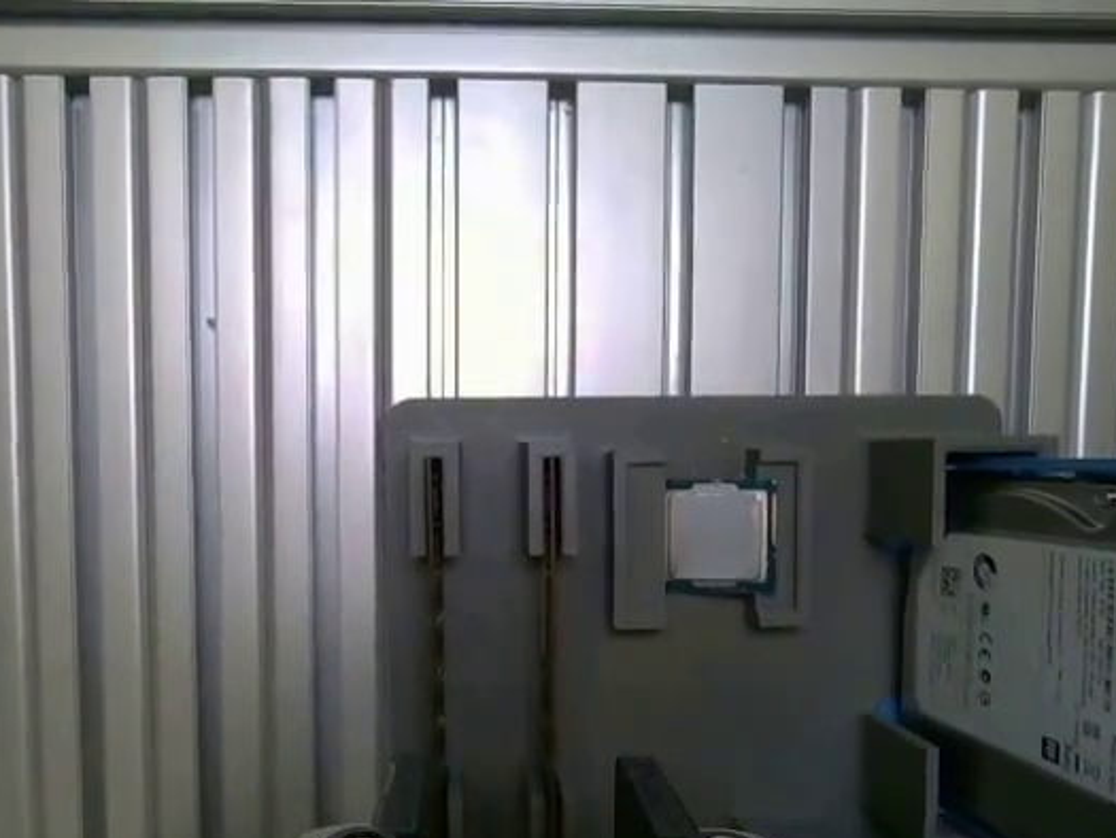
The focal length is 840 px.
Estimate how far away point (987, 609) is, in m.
0.234
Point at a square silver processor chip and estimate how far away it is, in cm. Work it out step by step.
Location: (715, 520)
Opposite edges: (668, 534), (770, 534)
Apparent size = 770 - 668 = 102 px
Actual size: about 3.2 cm
Distance = focal length * actual size / apparent size = 840 * 3.2 / 102 = 26.4 cm
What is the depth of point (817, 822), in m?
0.284
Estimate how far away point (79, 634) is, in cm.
28.2
